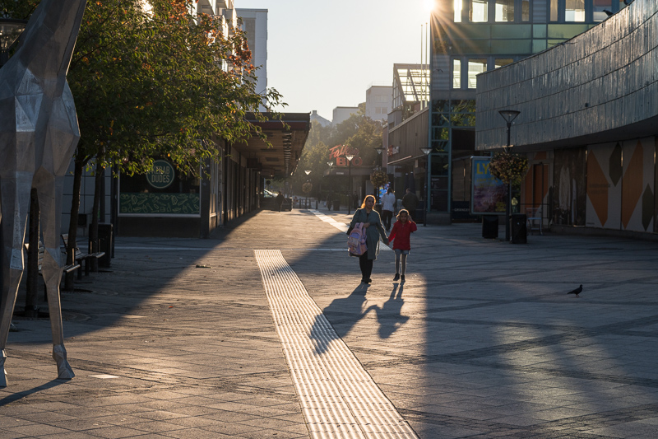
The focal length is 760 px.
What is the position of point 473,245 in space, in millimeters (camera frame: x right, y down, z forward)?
(4246, 774, 22438)

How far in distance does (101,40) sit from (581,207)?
24219mm

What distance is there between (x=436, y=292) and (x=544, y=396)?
6.41 m

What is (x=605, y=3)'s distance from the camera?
38.6 m

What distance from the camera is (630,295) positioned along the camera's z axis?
11.3 meters

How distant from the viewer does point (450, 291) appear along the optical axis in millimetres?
11938

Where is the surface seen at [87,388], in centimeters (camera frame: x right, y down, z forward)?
(-167, 116, 527)

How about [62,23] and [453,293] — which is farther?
[453,293]

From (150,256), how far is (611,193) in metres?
17.3

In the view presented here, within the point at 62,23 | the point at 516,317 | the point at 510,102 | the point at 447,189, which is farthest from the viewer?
the point at 447,189

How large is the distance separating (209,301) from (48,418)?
20.4ft

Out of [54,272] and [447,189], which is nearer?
[54,272]

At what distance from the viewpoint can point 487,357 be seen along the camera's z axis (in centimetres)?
690

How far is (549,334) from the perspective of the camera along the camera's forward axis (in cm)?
812

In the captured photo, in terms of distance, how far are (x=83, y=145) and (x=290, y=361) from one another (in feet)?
16.0

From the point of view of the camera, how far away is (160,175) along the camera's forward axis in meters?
24.0

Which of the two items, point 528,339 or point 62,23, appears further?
point 528,339

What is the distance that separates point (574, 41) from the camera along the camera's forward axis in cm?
2561

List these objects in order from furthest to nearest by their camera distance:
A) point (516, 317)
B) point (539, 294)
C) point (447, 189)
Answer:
point (447, 189) → point (539, 294) → point (516, 317)

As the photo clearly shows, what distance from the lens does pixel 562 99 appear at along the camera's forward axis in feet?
86.5

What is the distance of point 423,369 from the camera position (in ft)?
20.9

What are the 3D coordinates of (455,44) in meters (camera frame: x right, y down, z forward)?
(6.55, -9.05, 39.59)

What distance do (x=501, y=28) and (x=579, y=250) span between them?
70.4ft
